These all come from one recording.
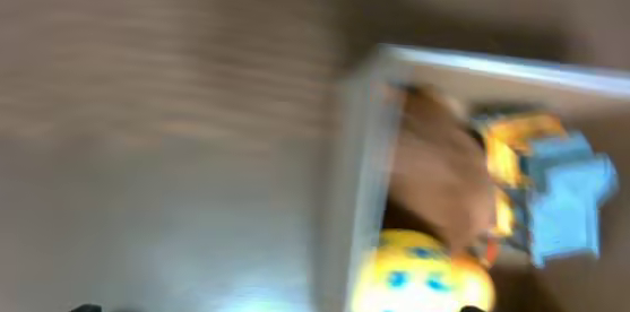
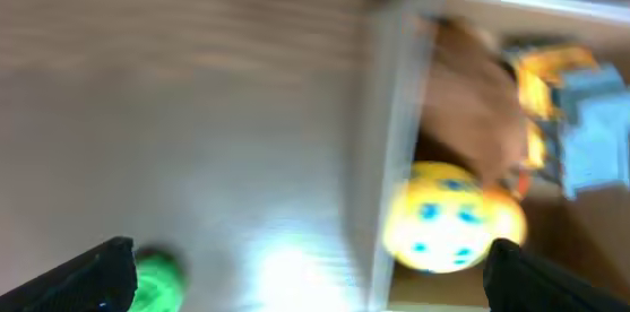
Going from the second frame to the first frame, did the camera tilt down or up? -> up
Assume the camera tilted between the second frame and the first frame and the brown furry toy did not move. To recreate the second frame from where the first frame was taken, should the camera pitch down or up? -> down
